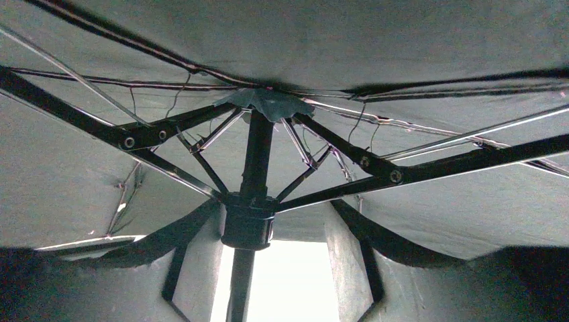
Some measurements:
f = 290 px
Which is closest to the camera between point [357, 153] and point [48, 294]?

point [48, 294]

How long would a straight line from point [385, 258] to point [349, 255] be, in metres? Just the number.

0.032

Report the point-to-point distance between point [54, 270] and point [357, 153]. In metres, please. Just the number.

0.098

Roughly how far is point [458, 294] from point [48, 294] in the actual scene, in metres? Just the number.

0.057

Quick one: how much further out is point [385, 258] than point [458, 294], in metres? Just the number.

0.020

